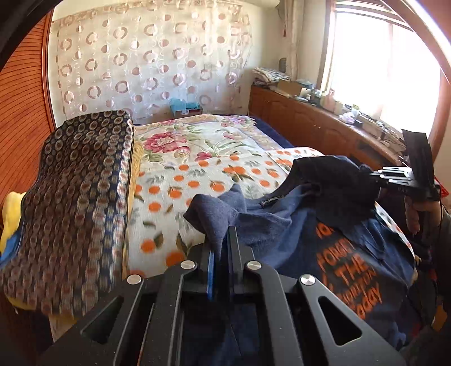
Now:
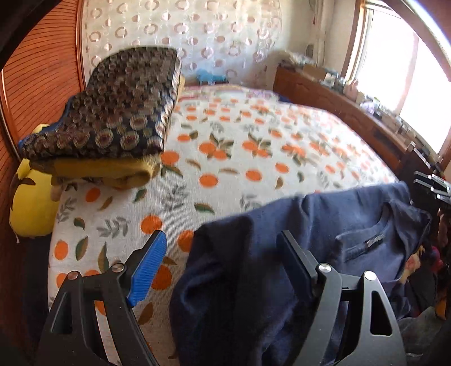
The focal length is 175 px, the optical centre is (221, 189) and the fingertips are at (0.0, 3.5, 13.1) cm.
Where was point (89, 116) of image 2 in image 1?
[43, 240]
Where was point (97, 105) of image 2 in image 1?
[48, 219]
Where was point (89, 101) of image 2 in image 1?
[39, 213]
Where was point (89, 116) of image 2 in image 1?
[43, 237]
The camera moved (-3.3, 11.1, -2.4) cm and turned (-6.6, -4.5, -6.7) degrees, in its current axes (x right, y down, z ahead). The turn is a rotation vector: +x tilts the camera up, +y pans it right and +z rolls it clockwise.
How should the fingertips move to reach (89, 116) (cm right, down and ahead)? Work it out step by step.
Same point in image 1: (43, 240)
Lens distortion: too large to triangulate
Estimated depth ≈ 16.2 cm
Right of the camera ≈ -17.0 cm
Down from the camera ≈ -9.3 cm
Offset = (right, down, depth) − fingertips = (-17.0, -9.3, 16.2) − (0.0, 3.5, 13.1) = (-17.0, -12.8, 3.1) cm
Between the fingers? no
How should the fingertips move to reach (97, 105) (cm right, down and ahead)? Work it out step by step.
Same point in image 1: (48, 219)
Lens distortion: too large to triangulate
Estimated depth ≈ 17.5 cm
Right of the camera ≈ -17.1 cm
Down from the camera ≈ -11.6 cm
Offset = (right, down, depth) − fingertips = (-17.1, -11.6, 17.5) − (0.0, 3.5, 13.1) = (-17.1, -15.1, 4.4) cm
Between the fingers? no
